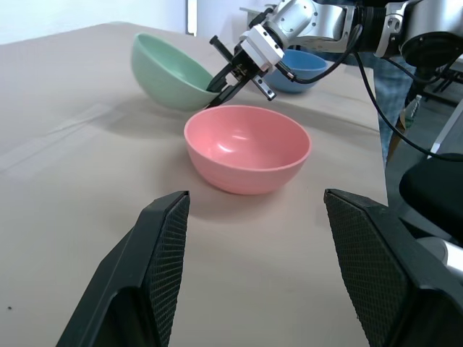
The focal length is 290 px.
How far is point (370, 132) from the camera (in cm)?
44.5
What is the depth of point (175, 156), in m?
0.336
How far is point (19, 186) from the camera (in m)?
0.276
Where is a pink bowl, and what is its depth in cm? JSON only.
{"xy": [247, 150], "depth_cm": 35.5}
